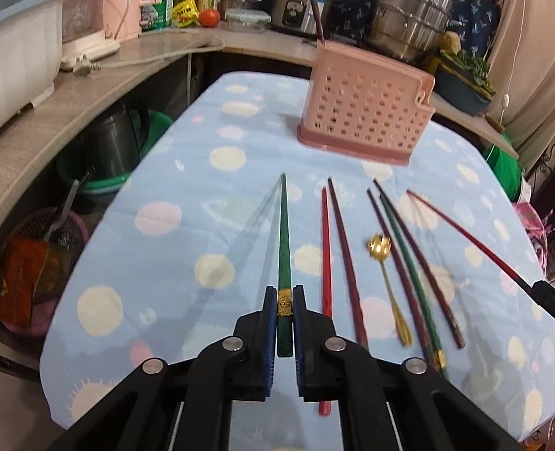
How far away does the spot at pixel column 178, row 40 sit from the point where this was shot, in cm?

Roughly 46.0 cm.

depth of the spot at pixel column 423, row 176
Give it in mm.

Roughly 362 mm.

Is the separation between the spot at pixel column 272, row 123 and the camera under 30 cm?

No.

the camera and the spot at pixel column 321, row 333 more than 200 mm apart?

No.

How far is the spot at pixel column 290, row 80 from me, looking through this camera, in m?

Roughly 0.531 m.

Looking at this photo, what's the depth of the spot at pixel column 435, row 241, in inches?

Roughly 11.1 in.

